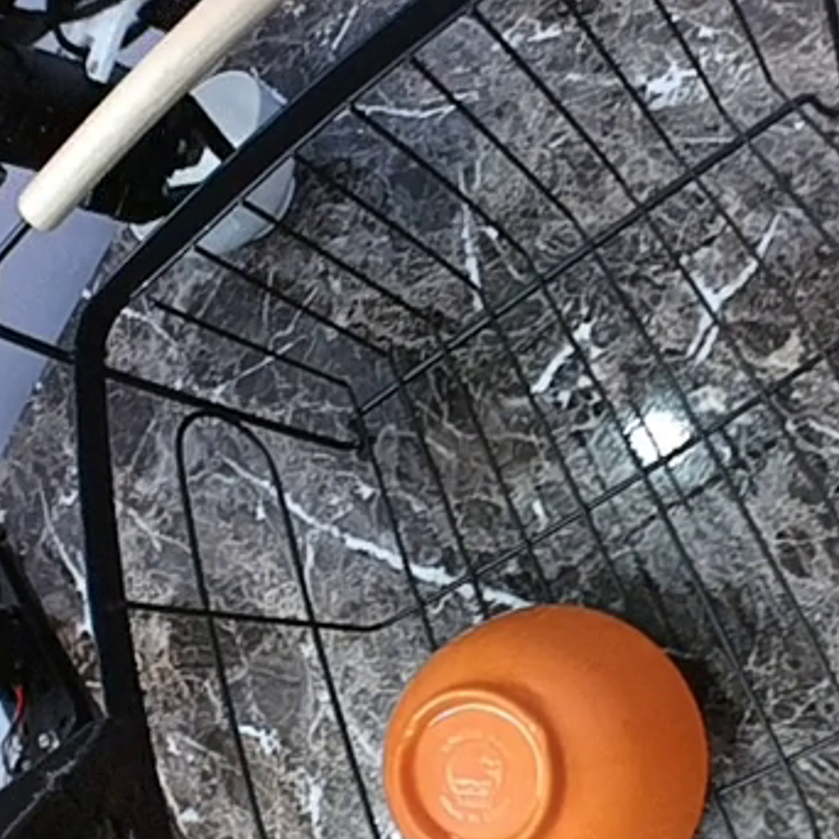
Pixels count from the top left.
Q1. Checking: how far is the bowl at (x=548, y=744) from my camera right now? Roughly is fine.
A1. Around 0.22 meters.

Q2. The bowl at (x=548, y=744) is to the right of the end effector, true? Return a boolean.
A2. true

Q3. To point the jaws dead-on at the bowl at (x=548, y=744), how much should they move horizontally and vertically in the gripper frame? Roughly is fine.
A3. Right by 0.01 meters, down by 0.11 meters.

